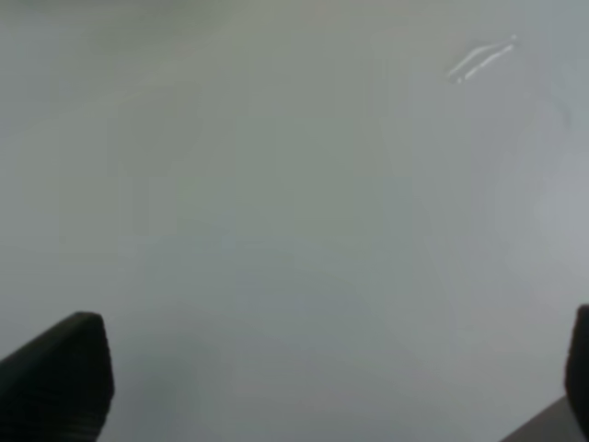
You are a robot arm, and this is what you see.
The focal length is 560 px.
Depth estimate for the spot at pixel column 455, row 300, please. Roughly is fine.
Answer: About 0.24 m from the camera.
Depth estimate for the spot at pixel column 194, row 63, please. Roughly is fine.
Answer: About 0.26 m from the camera.
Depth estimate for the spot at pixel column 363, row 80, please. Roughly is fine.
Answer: About 0.26 m from the camera.
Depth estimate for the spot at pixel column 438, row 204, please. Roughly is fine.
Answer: About 0.25 m from the camera.
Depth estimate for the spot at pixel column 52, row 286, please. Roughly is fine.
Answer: About 0.23 m from the camera.
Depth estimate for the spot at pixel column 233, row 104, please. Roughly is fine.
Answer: About 0.25 m from the camera.
